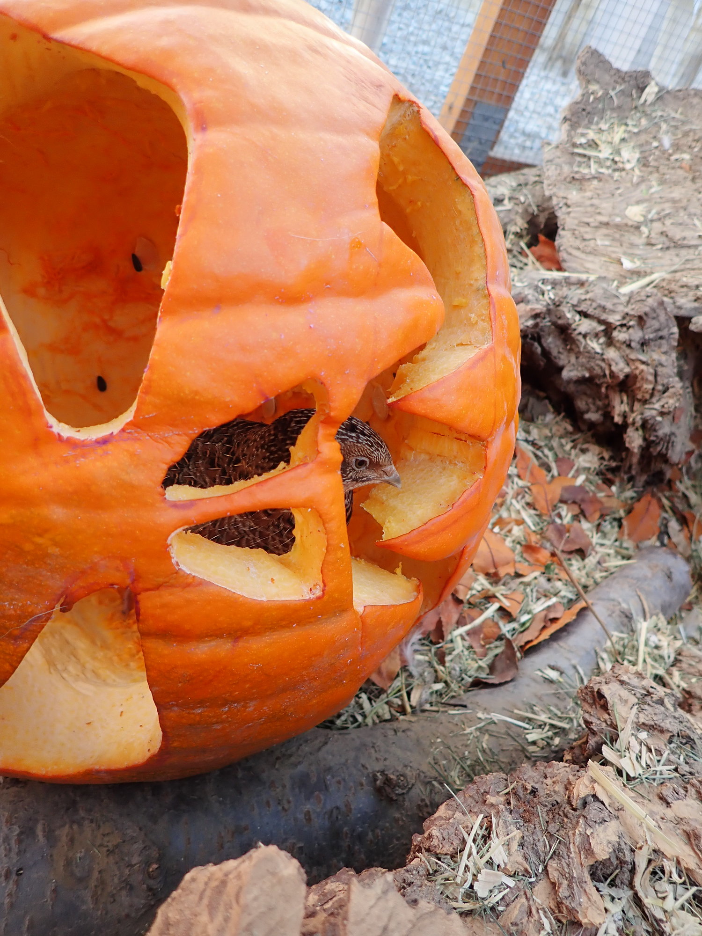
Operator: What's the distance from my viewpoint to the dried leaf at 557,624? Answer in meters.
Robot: 0.527 m
